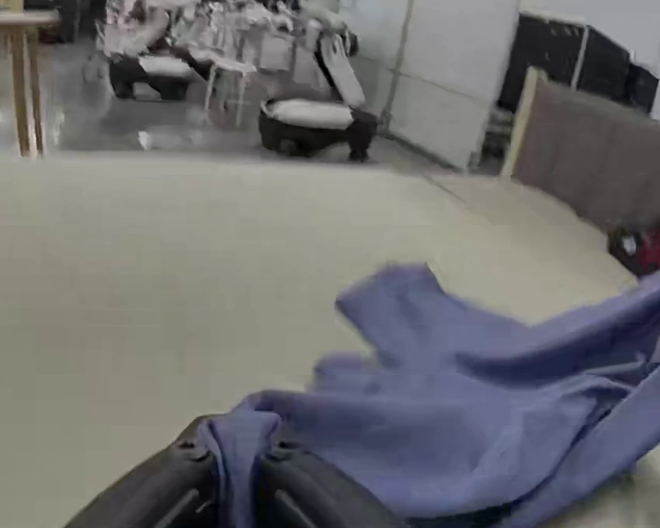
Between pixel (492, 162) and pixel (192, 397), the one that lies farther from the camera is pixel (492, 162).
Pixel (501, 17) appears at a camera distance of 2.51m.
Pixel (383, 362) has a depth from the camera of 0.48m.
A string stretched from pixel (383, 362) to pixel (192, 397) would measure 0.21m.
Judging by eye, pixel (227, 77) is 3.18m from the camera.
Of pixel (110, 376) and pixel (411, 27), the camera is farther from pixel (411, 27).
